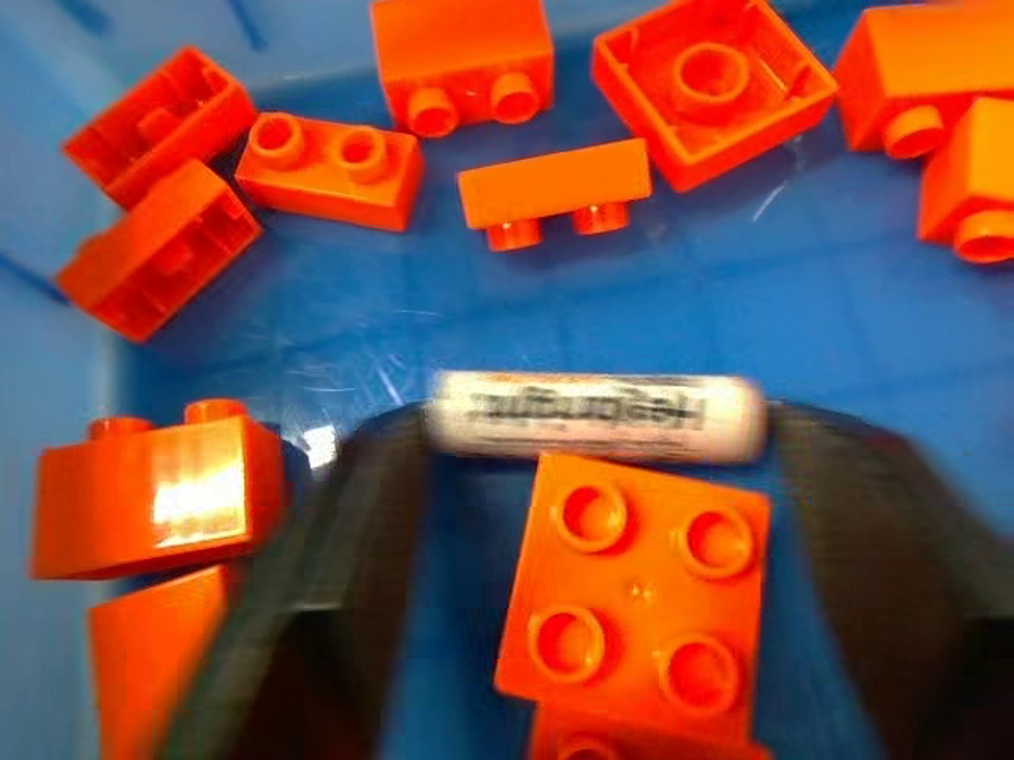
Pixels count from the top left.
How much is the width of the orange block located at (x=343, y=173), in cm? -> 2
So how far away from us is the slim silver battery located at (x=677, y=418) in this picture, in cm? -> 10
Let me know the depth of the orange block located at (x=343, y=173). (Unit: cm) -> 12
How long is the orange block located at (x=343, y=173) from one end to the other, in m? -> 0.03
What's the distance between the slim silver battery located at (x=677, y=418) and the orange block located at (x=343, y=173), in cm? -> 8
